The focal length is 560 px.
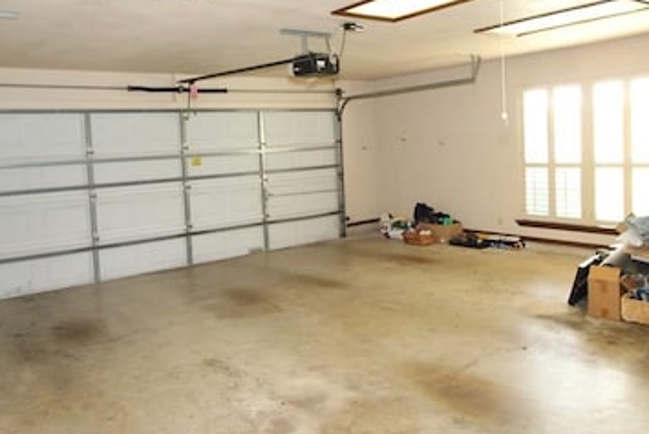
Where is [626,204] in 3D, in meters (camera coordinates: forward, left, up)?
(6.55, -3.39, 0.17)

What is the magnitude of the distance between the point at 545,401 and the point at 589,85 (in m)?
4.57

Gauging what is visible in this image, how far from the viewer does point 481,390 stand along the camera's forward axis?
11.3 ft

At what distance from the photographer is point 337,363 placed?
3.92m

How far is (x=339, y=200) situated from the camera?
29.4ft

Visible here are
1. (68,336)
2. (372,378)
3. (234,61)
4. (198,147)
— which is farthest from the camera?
(198,147)

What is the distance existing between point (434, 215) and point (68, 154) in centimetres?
505

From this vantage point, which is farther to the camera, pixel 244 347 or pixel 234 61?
pixel 234 61

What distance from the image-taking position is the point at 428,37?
17.6 feet

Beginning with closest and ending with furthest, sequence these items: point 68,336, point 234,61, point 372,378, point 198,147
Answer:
point 372,378
point 68,336
point 234,61
point 198,147

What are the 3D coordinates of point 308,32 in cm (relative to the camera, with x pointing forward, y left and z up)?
(476, 15, 162)

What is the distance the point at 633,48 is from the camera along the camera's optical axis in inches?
244

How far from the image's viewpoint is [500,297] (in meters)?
5.35

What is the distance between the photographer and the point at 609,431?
297 cm

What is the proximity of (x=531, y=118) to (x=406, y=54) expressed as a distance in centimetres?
200

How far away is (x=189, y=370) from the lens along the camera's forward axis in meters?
3.86

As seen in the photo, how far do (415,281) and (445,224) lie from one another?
88.4 inches

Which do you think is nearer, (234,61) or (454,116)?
(234,61)

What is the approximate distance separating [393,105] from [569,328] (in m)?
5.19

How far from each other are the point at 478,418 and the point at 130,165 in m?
5.18

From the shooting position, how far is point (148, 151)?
6909 mm

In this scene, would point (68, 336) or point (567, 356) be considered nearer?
point (567, 356)

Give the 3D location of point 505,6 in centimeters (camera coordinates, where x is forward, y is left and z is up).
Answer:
(427, -138, 162)
